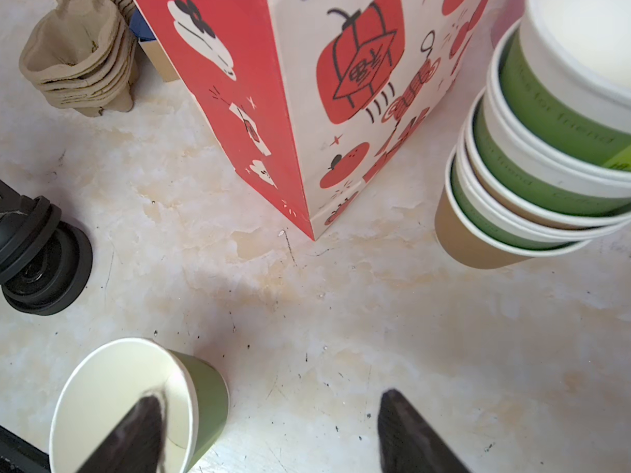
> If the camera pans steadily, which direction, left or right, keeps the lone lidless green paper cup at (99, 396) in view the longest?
left
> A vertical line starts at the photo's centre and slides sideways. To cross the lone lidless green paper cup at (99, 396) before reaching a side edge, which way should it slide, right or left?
left
